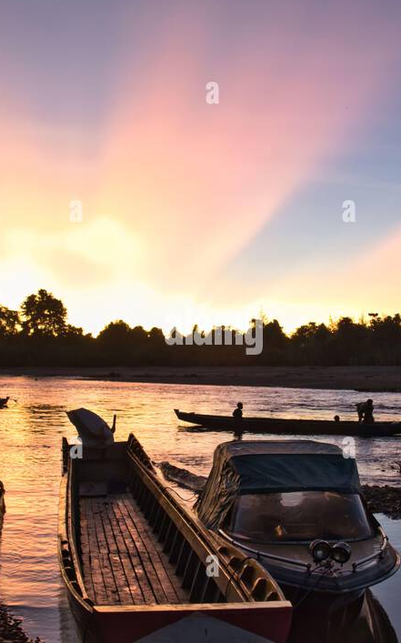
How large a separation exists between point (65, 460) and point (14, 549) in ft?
9.23

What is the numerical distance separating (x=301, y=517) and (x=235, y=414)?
99.4ft

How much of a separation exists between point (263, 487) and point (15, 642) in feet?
14.5

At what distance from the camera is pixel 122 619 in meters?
7.15

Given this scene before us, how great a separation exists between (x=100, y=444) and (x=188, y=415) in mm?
26018

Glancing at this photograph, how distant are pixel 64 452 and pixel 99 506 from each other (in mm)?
2872

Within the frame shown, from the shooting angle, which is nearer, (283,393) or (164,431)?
(164,431)

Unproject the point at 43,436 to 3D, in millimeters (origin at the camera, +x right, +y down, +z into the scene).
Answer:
(-8748, 6471, 41527)

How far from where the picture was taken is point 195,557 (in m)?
10.8

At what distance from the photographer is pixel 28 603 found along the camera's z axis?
41.4 ft

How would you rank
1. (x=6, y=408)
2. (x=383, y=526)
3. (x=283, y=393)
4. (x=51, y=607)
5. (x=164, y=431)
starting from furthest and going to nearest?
(x=283, y=393) → (x=6, y=408) → (x=164, y=431) → (x=383, y=526) → (x=51, y=607)

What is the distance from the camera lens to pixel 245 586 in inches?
339

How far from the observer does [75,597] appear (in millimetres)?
8156

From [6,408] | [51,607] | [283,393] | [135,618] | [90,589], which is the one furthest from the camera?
[283,393]

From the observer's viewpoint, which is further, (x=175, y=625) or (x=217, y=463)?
(x=217, y=463)

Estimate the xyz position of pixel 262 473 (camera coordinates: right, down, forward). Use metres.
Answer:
(1.03, 2.56, 12.34)

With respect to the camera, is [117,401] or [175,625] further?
[117,401]

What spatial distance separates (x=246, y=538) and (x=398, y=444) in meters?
29.3

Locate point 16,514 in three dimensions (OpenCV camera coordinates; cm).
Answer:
(-506, 536, 2044)

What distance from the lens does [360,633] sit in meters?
11.4

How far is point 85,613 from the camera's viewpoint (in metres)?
7.64

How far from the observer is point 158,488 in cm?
1468

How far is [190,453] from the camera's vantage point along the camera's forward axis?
34845 millimetres
